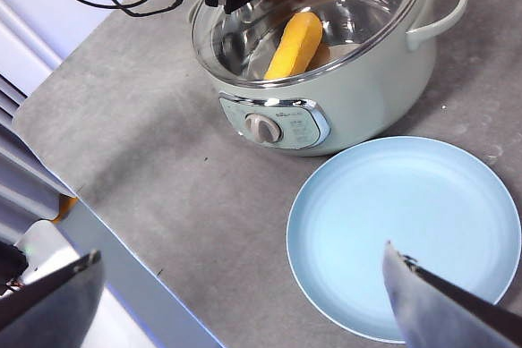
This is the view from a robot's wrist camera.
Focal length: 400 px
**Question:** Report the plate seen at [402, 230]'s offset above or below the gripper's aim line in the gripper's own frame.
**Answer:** Down 10.8cm

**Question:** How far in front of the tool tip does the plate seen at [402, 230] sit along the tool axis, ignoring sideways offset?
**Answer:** Roughly 22.8cm

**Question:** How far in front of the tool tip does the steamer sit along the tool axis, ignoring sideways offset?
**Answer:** Roughly 25.7cm

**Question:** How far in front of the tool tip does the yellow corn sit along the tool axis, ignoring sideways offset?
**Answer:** Roughly 37.1cm

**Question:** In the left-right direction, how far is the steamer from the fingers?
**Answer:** Right 9.2cm

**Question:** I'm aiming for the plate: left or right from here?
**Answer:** Right

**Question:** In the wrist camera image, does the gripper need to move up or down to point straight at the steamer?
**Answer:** Up

